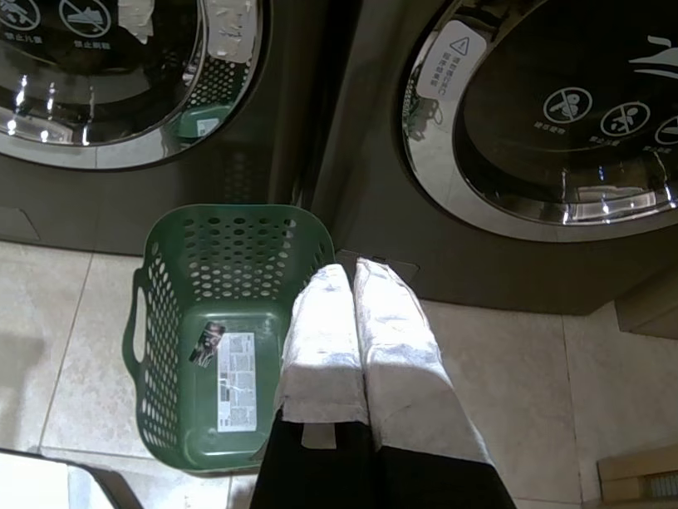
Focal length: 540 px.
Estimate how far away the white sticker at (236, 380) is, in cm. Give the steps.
Real size ≈ 19.1 cm
Edges: (236, 333), (236, 432)
Apparent size = 432 - 333 = 99 px
Depth = focal length · real size / apparent size = 540 · 19.1 / 99 = 104.2 cm
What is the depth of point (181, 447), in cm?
95.1
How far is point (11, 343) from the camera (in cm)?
99.4
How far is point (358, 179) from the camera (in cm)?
80.8
